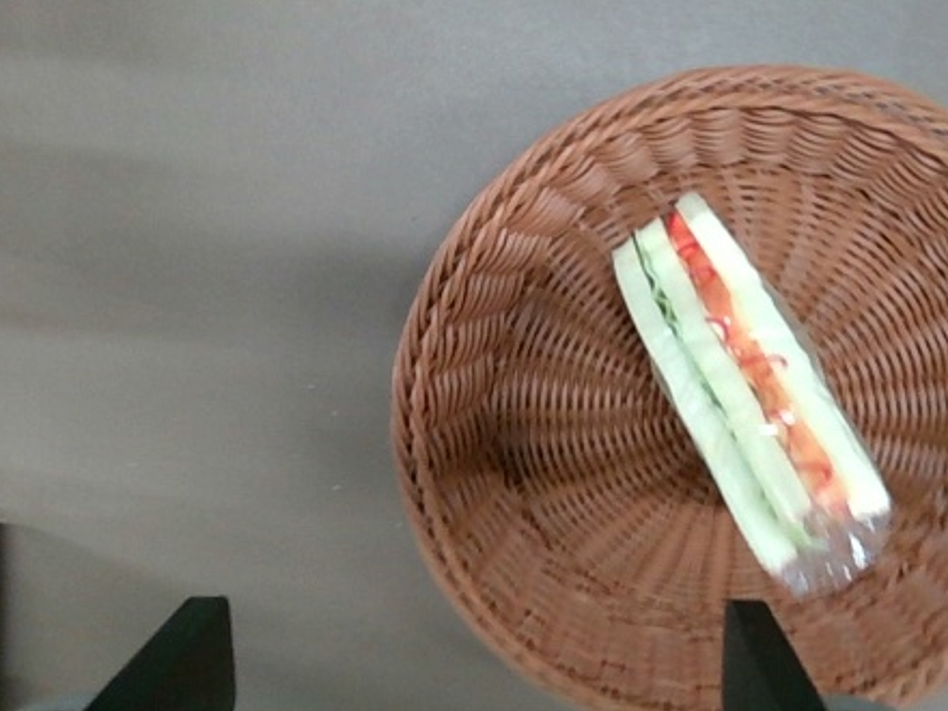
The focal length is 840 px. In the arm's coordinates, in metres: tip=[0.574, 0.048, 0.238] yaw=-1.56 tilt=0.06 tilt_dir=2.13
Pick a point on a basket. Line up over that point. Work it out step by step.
Basket: at (576, 531)
Spot straight below the gripper: (542, 361)
Error right in the picture ≈ 0.015 m
Error up in the picture ≈ -0.084 m
Picture right, in the arm's axes = (cos(yaw), sin(yaw)) = (cos(-1.56), sin(-1.56)) = (0.011, -1.000)
Picture up, in the arm's axes = (-sin(yaw), cos(yaw)) = (1.000, 0.011)
Move = error right · picture right + error up · picture up = 0.015 · (0.011, -1.000) + (-0.084) · (1.000, 0.011) = (-0.084, -0.016) m
Goal = tip + move = (0.574, 0.048) + (-0.084, -0.016) = (0.490, 0.032) m
Length of the move = √((-0.084)² + (-0.016)²) = 0.086 m
Lined up already (within 0.02 m)? 0.086 ≥ 0.02, so no
